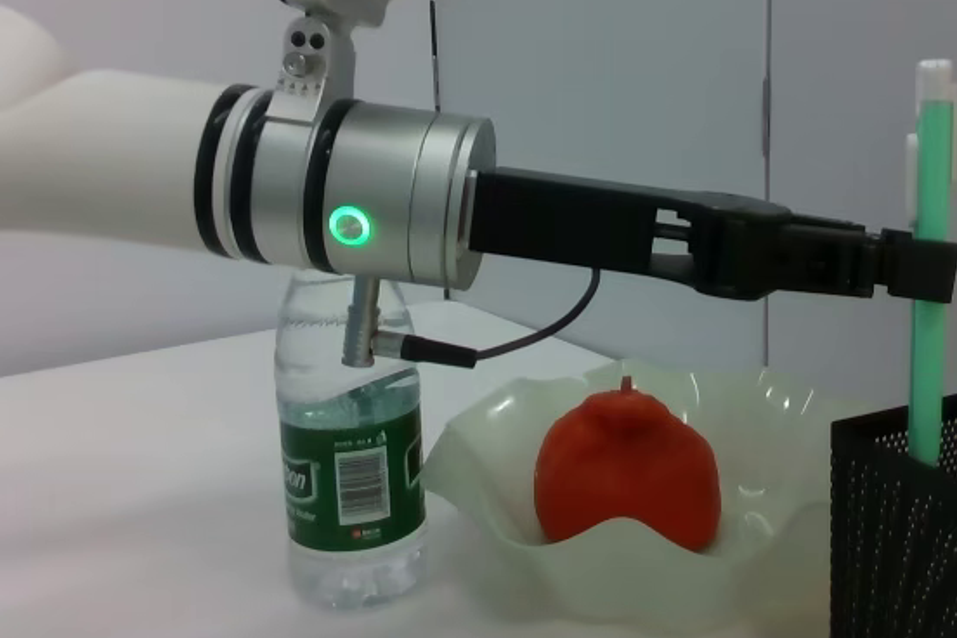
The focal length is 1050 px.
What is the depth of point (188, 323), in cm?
86.6
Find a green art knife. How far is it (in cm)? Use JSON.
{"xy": [937, 174], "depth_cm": 32.4}
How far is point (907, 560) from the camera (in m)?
0.32
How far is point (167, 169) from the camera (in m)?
0.33
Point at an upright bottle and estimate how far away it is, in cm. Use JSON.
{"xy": [351, 470], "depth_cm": 43.0}
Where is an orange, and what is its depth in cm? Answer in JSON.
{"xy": [626, 474], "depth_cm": 46.3}
